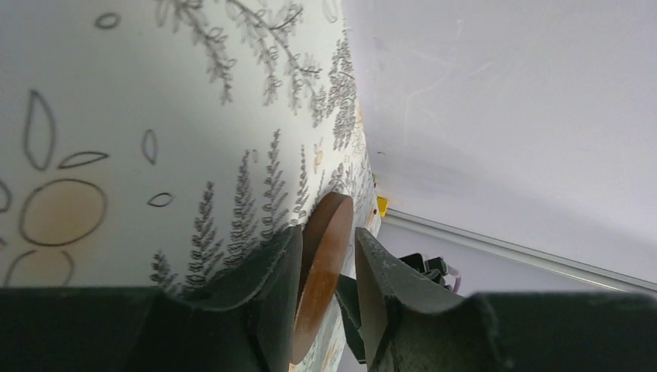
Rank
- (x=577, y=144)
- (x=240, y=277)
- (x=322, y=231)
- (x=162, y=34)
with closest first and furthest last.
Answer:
1. (x=162, y=34)
2. (x=240, y=277)
3. (x=322, y=231)
4. (x=577, y=144)

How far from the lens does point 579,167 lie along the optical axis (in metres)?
0.256

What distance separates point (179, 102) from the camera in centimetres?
6.6

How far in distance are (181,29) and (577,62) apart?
178 millimetres

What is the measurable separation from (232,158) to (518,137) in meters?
0.230

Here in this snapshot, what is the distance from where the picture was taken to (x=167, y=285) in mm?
78

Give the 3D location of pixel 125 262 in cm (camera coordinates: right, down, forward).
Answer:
(-4.0, 1.4, 6.4)

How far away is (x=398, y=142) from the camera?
33.5 centimetres

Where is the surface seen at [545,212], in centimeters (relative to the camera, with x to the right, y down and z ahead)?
(25.8, 2.8, 39.7)

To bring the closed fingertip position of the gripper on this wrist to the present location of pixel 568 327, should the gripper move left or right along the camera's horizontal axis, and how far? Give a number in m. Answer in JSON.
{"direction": "right", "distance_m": 0.025}

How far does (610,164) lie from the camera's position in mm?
238

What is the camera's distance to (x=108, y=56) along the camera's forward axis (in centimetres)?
5.0

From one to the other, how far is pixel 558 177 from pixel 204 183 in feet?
1.024

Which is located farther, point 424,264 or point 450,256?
point 450,256

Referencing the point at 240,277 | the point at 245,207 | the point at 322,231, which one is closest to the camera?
the point at 240,277

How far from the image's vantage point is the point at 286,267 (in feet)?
0.330

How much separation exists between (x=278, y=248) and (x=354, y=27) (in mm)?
141

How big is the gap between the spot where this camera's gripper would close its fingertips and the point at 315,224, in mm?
27

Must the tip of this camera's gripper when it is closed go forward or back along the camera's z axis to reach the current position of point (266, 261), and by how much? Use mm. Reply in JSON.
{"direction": "back", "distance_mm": 52}

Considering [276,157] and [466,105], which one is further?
[466,105]

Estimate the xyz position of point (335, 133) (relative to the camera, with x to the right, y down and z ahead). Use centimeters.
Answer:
(0.3, -3.1, 18.3)

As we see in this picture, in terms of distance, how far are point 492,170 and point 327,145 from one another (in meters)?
0.224

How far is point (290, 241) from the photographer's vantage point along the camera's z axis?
0.116 meters

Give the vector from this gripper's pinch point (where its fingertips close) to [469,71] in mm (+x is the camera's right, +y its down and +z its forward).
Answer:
(83, -87, 44)

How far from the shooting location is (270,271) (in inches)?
3.54

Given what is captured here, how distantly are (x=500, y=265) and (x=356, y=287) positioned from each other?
0.510 metres

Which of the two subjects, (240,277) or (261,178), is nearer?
(240,277)
